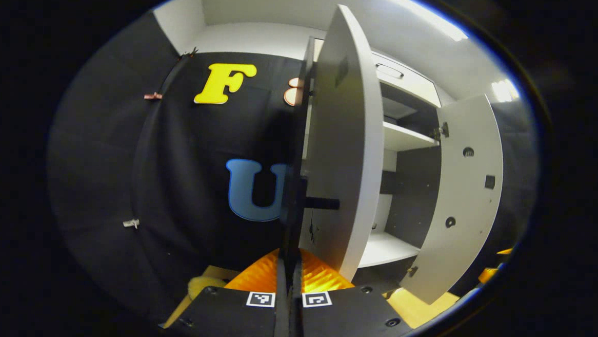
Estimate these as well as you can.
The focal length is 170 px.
Question: What's the distance to pixel x=320, y=253 from the camera position? Answer in a sentence.
Answer: Relative to the camera, pixel x=320, y=253 sits at a depth of 0.146 m.

Question: depth of pixel x=427, y=149
Answer in a sentence.
Answer: The distance between the camera and pixel x=427, y=149 comes out to 0.493 m.

Question: Pixel x=238, y=263 further away than pixel x=326, y=250?
Answer: Yes.

Question: What is the distance between the camera and pixel x=336, y=200? Answer in a sentence.
Answer: Pixel x=336, y=200 is at a depth of 0.130 m.

Question: What distance is pixel x=246, y=161 from the camera at? Answer in a sentence.
Answer: The scene depth at pixel x=246, y=161 is 0.687 m.

Question: How far off is pixel x=196, y=184 from whoever took this picture? Answer in a sentence.
Answer: Pixel x=196, y=184 appears at a camera distance of 0.624 m.

